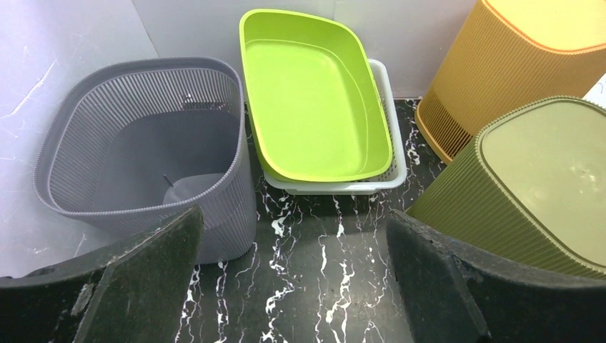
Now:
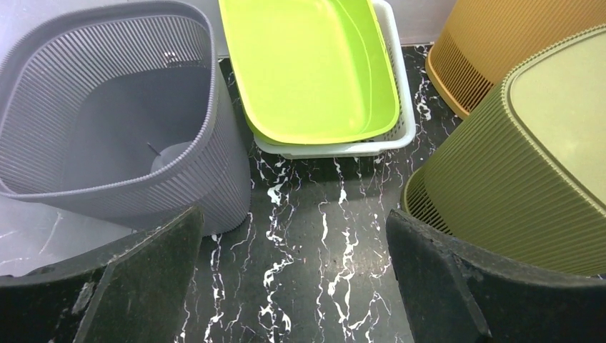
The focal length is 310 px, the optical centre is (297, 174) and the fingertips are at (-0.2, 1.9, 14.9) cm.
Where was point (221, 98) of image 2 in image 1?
[244, 139]
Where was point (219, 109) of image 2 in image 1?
[243, 148]
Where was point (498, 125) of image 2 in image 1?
[474, 172]
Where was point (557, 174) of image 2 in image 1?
[523, 216]
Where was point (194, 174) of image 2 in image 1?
[219, 203]
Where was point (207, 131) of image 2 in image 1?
[236, 165]
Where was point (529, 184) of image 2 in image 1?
[503, 223]
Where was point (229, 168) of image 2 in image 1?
[244, 200]
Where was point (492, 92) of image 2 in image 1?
[469, 144]
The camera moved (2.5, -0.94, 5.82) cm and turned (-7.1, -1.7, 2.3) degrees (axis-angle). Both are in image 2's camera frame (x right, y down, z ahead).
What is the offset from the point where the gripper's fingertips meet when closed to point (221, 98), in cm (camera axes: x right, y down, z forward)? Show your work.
In image 1: (244, 139)
Lens distortion: small
With the camera's turn undone = (244, 139) rotated by (7.1, 1.7, -2.3) degrees = (250, 102)
Disparity in x = 250 - 221 = 29 px
Pixels from centre = 250 - 297 = -47 px
Depth = (focal length × move right - pixels from centre × move ahead) / disparity = (310 × 2.5 - (-47) × 5.82) / 29 = (775 - (-273.54)) / 29 = 1048.54 / 29 = 36.2 cm
Right of the camera = (x - centre x) × depth / focal length = (221 - 297) × 36.2 / 310 = -8.9 cm
Down from the camera = (y - centre y) × depth / focal length = (98 - 174) × 36.2 / 310 = -8.9 cm
Offset = (right, down, depth) - fingertips = (-8.9, -8.9, 36.2) - (-0.2, 1.9, 14.9) = (-8.7, -10.8, 21.3) cm
Between the fingers? no
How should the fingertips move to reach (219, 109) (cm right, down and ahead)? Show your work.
In image 1: (243, 148)
Lens distortion: small
With the camera's turn undone = (243, 148) rotated by (7.1, 1.7, -2.3) degrees = (250, 111)
Disparity in x = 250 - 219 = 31 px
Pixels from centre = 250 - 297 = -47 px
Depth = (focal length × move right - pixels from centre × move ahead) / disparity = (310 × 2.5 - (-47) × 5.82) / 31 = (775 - (-273.54)) / 31 = 1048.54 / 31 = 33.8 cm
Right of the camera = (x - centre x) × depth / focal length = (219 - 297) × 33.8 / 310 = -8.5 cm
Down from the camera = (y - centre y) × depth / focal length = (109 - 174) × 33.8 / 310 = -7.1 cm
Offset = (right, down, depth) - fingertips = (-8.5, -7.1, 33.8) - (-0.2, 1.9, 14.9) = (-8.3, -9.0, 18.9) cm
Between the fingers? no
